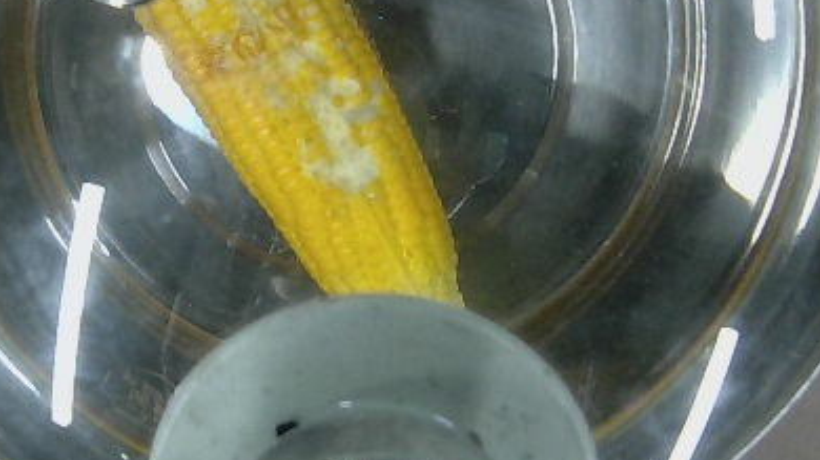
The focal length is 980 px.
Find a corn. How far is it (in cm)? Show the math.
Location: (265, 47)
Opposite edges: (187, 93), (346, 2)
Apparent size = sqrt((346 - 187)**2 + (93 - 2)**2) = 183 px
Real size ~ 4.6 cm
Distance from the camera = focal length * real size / apparent size = 980 * 4.6 / 183 = 24.6 cm
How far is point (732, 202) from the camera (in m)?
0.26
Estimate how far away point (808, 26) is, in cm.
24.1
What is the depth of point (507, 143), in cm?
30.5
